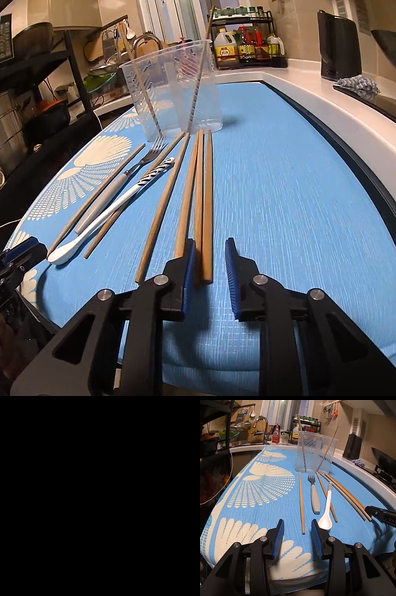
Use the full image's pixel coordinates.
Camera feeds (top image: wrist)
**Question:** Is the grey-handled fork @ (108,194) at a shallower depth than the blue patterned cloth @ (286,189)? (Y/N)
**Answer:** N

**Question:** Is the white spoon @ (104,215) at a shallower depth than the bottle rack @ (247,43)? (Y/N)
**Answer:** Y

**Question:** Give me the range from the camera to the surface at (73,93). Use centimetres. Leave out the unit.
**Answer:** 91.2

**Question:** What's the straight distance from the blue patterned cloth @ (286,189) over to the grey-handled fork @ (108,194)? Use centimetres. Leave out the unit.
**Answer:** 19.5

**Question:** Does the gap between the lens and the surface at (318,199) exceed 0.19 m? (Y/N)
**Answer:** N

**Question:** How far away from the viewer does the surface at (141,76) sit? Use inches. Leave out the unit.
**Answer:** 9.8

